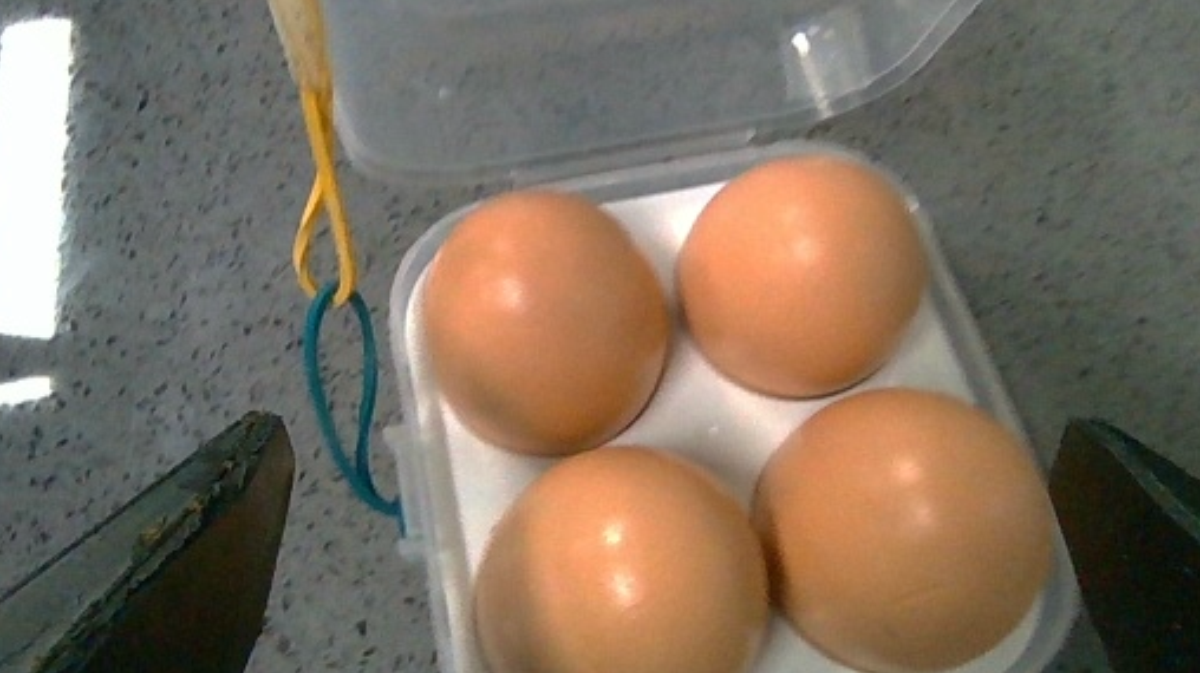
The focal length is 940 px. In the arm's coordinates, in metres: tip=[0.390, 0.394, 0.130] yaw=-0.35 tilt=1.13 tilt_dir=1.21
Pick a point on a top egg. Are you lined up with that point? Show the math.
Top egg: at (544, 310)
Where the gripper would land, going straight down: (630, 523)
Gap right in the image ≈ -0.012 m
Gap up in the image ≈ 0.032 m
Image right, in the arm's axes = (cos(yaw), sin(yaw)) = (cos(-0.35), sin(-0.35)) = (0.939, -0.343)
Image up, in the arm's axes = (-sin(yaw), cos(yaw)) = (0.343, 0.939)
Move = gap right × image right + gap up × image up = -0.012 × (0.939, -0.343) + 0.032 × (0.343, 0.939) = (0.000, 0.034) m
New position = tip + move = (0.390, 0.394) + (0.000, 0.034) = (0.390, 0.428) m
Distance to move = √(0.000² + 0.034²) = 0.034 m
Lined up (within 0.02 m)? 0.034 ≥ 0.02, so no
